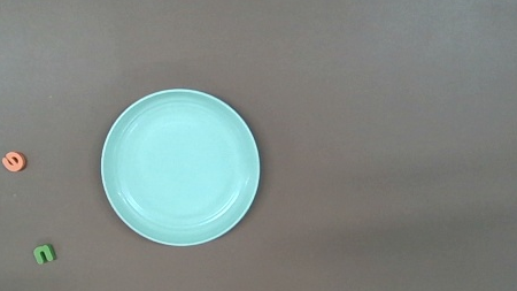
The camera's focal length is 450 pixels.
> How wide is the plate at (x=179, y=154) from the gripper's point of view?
Approx. 19.8 centimetres.
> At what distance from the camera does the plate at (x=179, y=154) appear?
Approx. 57.1 centimetres.
